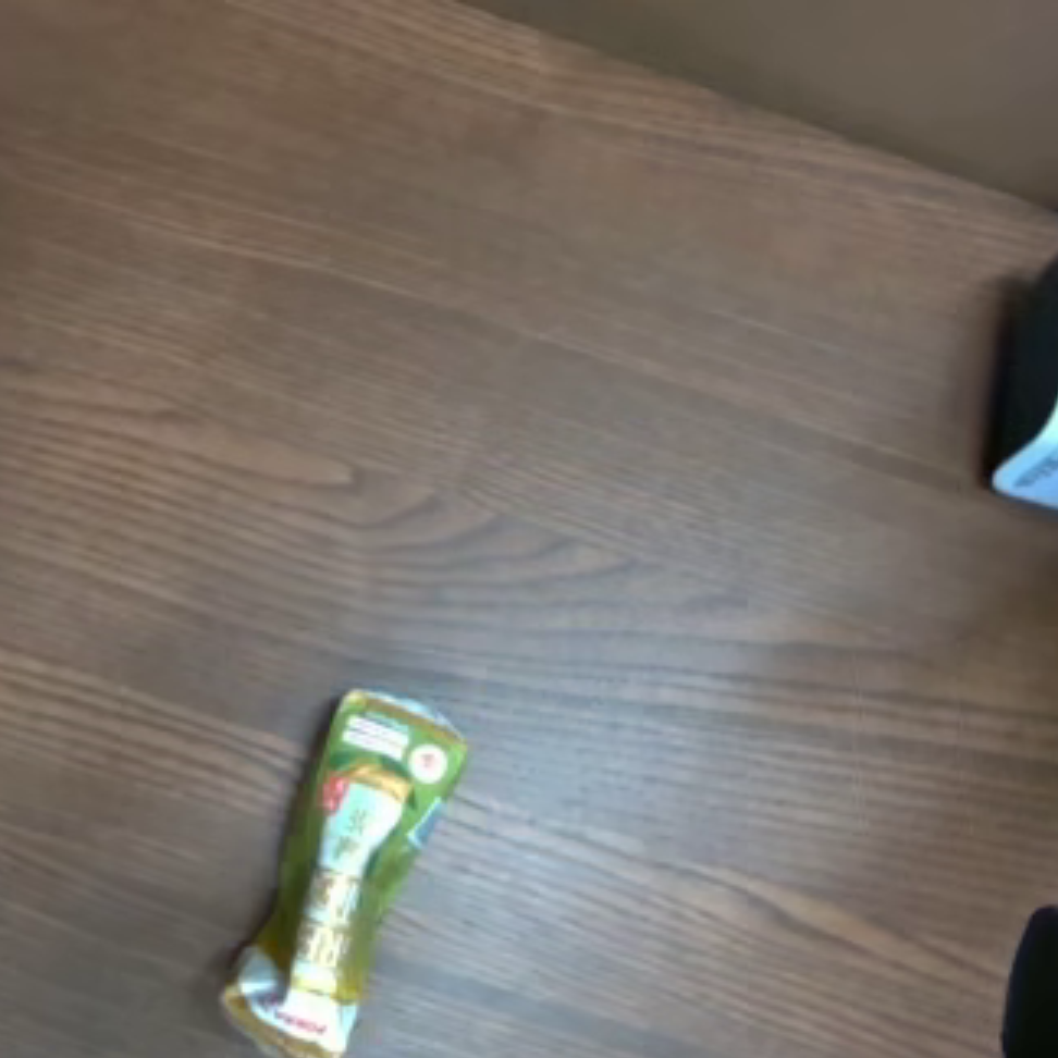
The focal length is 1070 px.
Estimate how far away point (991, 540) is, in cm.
50.2
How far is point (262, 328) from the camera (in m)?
0.482
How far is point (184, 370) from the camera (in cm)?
47.3
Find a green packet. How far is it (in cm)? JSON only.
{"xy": [386, 772], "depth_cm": 39.7}
